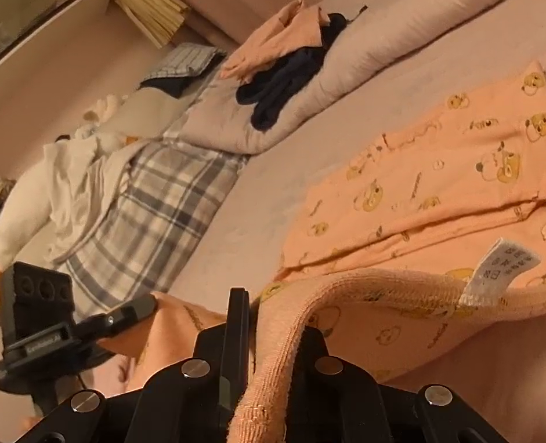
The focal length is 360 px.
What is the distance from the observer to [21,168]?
1.207 metres

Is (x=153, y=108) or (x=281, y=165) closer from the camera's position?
(x=281, y=165)

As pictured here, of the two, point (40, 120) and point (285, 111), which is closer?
point (285, 111)

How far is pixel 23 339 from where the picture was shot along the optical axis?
239 mm

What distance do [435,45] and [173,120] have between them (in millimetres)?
992

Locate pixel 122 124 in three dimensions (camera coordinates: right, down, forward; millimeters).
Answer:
(-566, -364, 1234)

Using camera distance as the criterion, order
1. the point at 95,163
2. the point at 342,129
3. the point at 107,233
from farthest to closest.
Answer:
the point at 95,163 → the point at 107,233 → the point at 342,129

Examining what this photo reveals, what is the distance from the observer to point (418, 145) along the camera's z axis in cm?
37.0

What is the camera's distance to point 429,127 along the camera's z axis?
36.6cm

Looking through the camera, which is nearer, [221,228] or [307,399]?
[307,399]

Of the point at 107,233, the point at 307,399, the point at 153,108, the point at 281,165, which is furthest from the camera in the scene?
the point at 153,108

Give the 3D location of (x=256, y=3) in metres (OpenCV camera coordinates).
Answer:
(-0.060, -0.960, 1.371)

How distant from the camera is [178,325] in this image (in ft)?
0.807

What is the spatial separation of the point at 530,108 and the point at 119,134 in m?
1.244

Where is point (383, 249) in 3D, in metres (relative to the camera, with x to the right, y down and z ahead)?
(0.100, 0.026, 0.312)

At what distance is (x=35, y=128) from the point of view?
1.267 meters

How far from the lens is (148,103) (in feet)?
4.243

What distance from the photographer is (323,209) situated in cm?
46.2

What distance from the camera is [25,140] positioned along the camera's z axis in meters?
1.234

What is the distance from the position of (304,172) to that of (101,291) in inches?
22.64

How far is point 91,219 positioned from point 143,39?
3.853ft

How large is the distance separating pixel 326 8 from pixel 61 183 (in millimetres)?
1058

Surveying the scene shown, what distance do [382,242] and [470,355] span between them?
149 mm
